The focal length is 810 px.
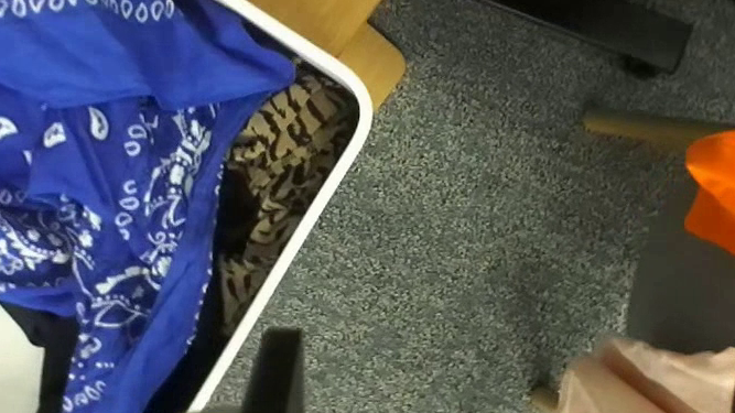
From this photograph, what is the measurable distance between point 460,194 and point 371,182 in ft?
0.425

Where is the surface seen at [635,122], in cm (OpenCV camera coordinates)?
(33.5, -10.4, 101.7)

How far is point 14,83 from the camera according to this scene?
1.389 feet

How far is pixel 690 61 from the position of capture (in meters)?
1.156

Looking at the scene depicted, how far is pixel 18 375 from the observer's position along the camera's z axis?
0.562 metres

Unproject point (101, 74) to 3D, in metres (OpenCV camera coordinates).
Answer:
(-0.133, -0.066, 0.409)

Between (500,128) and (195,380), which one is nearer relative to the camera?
(195,380)

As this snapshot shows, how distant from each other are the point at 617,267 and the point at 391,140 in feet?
1.239

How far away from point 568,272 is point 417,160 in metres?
0.275

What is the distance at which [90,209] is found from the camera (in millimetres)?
426

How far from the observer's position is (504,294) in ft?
3.881

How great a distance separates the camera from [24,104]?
445mm

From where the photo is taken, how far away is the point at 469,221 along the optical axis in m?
1.180

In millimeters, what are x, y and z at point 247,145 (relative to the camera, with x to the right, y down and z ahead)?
(-67, -33, 452)

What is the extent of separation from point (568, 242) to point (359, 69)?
391 mm

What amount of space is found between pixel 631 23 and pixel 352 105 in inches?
30.69

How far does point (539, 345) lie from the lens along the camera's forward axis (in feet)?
3.889

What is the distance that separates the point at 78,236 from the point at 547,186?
0.840 m

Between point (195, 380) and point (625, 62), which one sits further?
point (625, 62)

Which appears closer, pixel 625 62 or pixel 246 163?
pixel 246 163

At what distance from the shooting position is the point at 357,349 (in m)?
1.193
